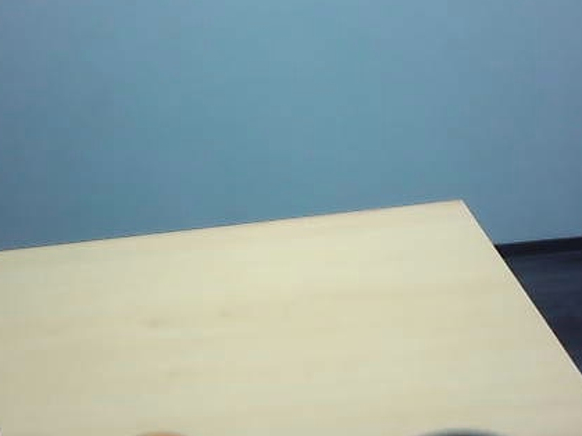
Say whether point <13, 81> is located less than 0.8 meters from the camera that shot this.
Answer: No.
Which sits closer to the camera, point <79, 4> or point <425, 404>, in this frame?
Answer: Point <425, 404>.
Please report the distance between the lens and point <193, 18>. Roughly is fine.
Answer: 1.7 meters.
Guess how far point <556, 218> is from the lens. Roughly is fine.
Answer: 2.1 meters.
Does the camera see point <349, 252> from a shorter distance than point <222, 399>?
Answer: No.
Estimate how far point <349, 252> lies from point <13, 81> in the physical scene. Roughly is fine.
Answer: 1.3 meters.
